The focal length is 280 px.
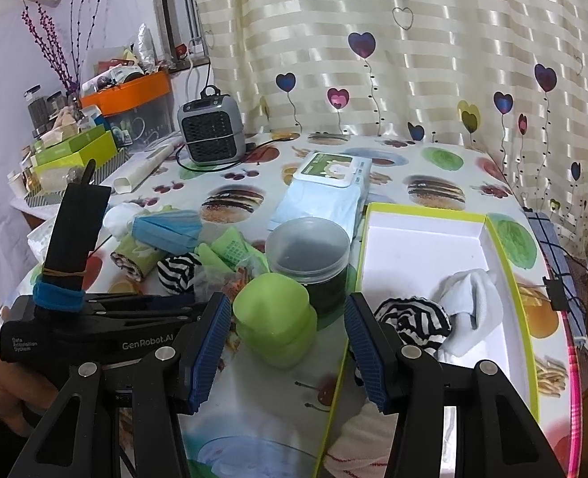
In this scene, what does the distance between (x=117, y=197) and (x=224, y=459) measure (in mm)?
493

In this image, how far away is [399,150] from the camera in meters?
0.50

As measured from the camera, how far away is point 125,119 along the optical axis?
63.2 cm

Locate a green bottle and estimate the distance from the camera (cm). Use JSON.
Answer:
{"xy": [275, 319], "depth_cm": 16.9}

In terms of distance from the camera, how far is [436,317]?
17.1 centimetres

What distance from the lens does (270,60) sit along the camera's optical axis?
532mm

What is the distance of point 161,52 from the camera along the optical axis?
622 mm

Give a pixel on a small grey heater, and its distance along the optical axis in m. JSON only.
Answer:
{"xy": [210, 131], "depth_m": 0.451}

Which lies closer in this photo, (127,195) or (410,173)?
(410,173)

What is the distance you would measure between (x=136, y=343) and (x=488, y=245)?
0.33 meters

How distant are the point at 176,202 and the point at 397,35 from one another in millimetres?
537

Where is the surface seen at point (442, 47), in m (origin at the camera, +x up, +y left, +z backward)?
(0.392, -0.312, -0.403)

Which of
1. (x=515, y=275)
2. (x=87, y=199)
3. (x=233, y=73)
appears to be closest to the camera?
(x=87, y=199)

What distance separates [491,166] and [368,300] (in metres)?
0.41

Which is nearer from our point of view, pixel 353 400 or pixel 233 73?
pixel 353 400

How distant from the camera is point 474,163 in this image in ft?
1.41

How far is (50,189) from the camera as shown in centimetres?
47.7

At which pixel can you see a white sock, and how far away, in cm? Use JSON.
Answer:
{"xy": [473, 301], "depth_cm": 15.9}

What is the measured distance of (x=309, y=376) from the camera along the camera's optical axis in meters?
0.19

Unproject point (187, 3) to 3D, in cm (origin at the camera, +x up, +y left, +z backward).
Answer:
(75.1, 33.6, -58.4)
